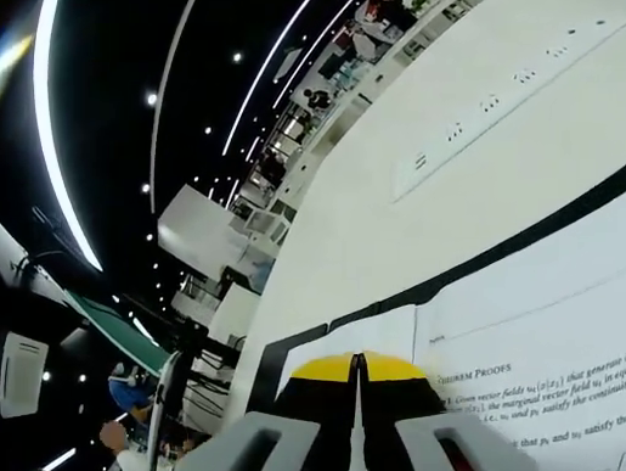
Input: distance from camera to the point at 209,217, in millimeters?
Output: 4404 millimeters from the camera.
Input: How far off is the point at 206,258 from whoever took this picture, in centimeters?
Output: About 413.6 centimeters.
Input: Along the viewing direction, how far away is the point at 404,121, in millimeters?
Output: Roughly 320 millimeters.
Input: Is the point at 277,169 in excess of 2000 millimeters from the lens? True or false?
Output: True
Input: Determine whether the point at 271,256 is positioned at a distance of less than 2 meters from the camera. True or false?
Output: False
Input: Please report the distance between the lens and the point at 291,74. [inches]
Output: I'd estimate 202.8 inches.
